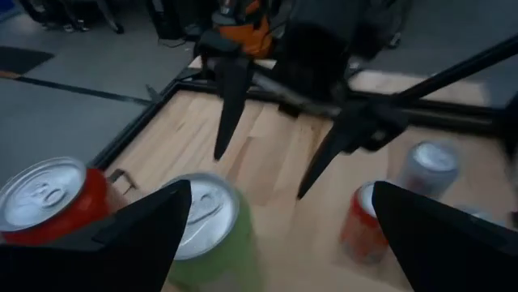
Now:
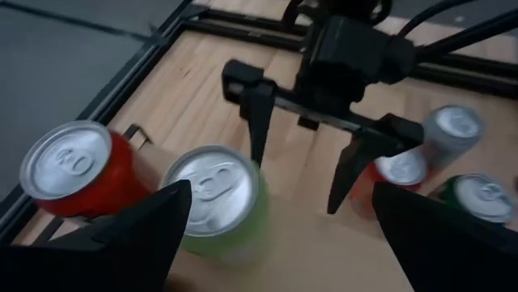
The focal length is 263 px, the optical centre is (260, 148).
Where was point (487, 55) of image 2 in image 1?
[459, 101]
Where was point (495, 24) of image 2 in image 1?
[455, 71]
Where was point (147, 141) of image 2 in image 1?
[133, 187]
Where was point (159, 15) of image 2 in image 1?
[161, 81]
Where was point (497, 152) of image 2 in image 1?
[484, 188]
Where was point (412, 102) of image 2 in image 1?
[395, 144]
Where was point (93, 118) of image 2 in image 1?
hidden
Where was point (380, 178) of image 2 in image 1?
[364, 213]
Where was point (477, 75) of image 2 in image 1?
[453, 117]
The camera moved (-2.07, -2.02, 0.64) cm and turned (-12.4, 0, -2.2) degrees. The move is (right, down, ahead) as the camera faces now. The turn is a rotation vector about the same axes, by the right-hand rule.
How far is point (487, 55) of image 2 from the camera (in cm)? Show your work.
In image 1: (459, 101)
Lens distortion: small
With the camera's turn undone = (459, 101) rotated by (12.4, 0, 2.2) degrees = (474, 47)
Shift in x = 474 − 487 = -13 px
Pixels from centre = 474 − 260 = 214 px
Depth = (focal length × move right − pixels from centre × move ahead) ÷ shift = (263 × (-2.07) − 214 × 0.64) ÷ (-13) = (-544.41 − 136.96) ÷ (-13) = -681.37 ÷ (-13) = 52.4 cm
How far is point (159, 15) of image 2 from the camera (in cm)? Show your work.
In image 1: (161, 81)
Lens distortion: small
With the camera's turn undone = (161, 81) rotated by (12.4, 0, 2.2) degrees = (156, 12)
Shift in x = 156 − 159 = -3 px, too small to triangulate
Depth by eye ≈ 205.0 cm
